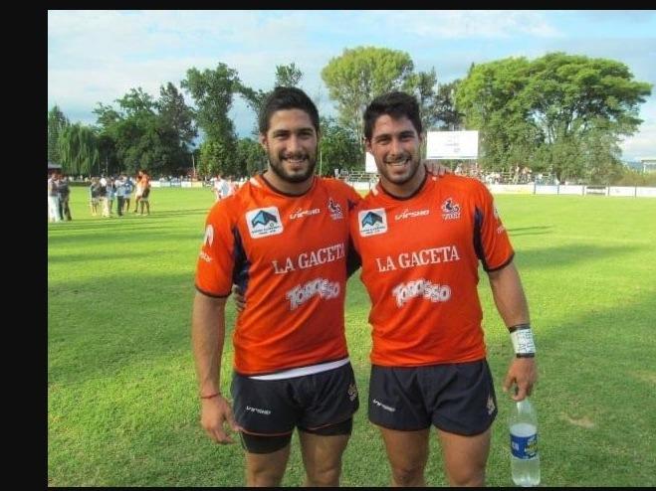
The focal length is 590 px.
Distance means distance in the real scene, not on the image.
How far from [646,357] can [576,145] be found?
59.5 meters

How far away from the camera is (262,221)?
3182 millimetres

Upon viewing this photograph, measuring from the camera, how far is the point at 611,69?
60801mm

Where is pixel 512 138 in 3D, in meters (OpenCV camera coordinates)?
(20.95, -12.19, 65.69)

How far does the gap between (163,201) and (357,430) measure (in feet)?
118

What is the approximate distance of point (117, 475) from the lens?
4.18 m

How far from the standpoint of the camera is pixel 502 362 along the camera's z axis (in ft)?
20.2

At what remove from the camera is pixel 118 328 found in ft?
25.5

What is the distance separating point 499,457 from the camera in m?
4.22

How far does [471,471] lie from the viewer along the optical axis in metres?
3.04

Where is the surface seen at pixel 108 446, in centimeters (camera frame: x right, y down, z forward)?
(-167, 154, 458)

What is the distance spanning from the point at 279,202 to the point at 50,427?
314 cm

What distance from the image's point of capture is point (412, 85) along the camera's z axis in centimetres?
7635

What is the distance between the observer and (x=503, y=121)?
2608 inches

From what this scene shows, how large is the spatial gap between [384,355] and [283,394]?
0.59 m

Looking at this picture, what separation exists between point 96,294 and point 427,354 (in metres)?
8.02

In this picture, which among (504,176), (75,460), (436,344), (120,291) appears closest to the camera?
(436,344)

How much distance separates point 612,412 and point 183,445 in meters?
3.51

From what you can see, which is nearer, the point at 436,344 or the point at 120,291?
the point at 436,344

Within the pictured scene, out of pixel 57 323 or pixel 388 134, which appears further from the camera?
pixel 57 323

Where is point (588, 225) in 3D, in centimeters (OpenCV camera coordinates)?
(960, -75, 2110)

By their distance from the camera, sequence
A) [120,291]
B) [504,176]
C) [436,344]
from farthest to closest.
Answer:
1. [504,176]
2. [120,291]
3. [436,344]
